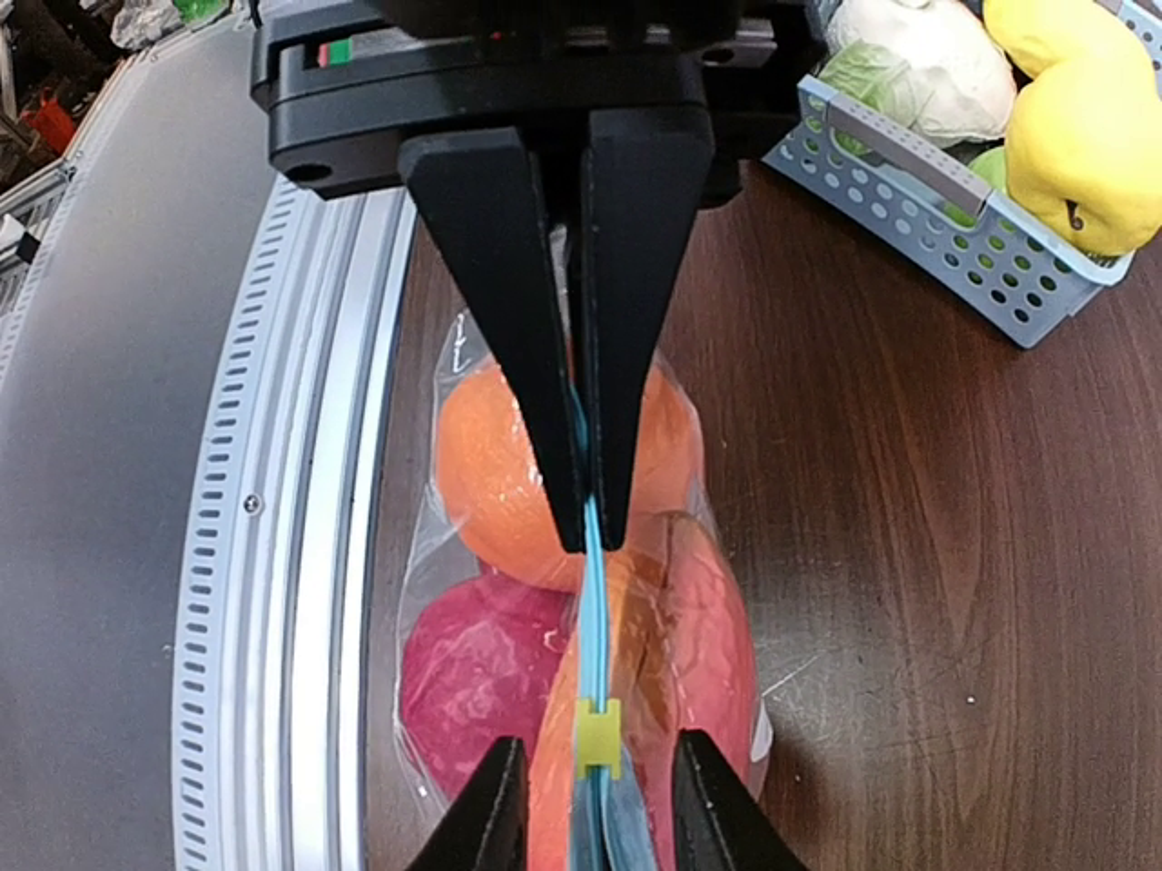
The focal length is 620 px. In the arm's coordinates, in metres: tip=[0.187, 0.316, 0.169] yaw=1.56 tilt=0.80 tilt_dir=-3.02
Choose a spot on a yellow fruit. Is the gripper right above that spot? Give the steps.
Yellow fruit: at (1083, 146)
Where the gripper would land: (600, 760)
Error right in the picture ≈ 0.170 m
Error up in the picture ≈ 0.162 m
Picture right, in the arm's axes = (cos(yaw), sin(yaw)) = (cos(1.56), sin(1.56)) = (0.011, 1.000)
Picture up, in the arm's axes = (-sin(yaw), cos(yaw)) = (-1.000, 0.011)
Move = error right * picture right + error up * picture up = 0.170 * (0.011, 1.000) + 0.162 * (-1.000, 0.011) = (-0.160, 0.172) m
New position = tip + move = (0.187, 0.316) + (-0.160, 0.172) = (0.027, 0.488) m
Distance to move = sqrt((-0.160)^2 + 0.172^2) = 0.235 m
Lined up (within 0.02 m)? 0.235 >= 0.02, so no
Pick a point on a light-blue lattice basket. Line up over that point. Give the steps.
Light-blue lattice basket: at (1006, 264)
Where the gripper would land: (600, 760)
Error right in the picture ≈ 0.172 m
Error up in the picture ≈ 0.167 m
Picture right, in the arm's axes = (cos(yaw), sin(yaw)) = (cos(1.56), sin(1.56)) = (0.011, 1.000)
Picture up, in the arm's axes = (-sin(yaw), cos(yaw)) = (-1.000, 0.011)
Move = error right * picture right + error up * picture up = 0.172 * (0.011, 1.000) + 0.167 * (-1.000, 0.011) = (-0.165, 0.174) m
New position = tip + move = (0.187, 0.316) + (-0.165, 0.174) = (0.022, 0.490) m
Distance to move = sqrt((-0.165)^2 + 0.174^2) = 0.240 m
Lined up already (within 0.02 m)? 0.240 >= 0.02, so no
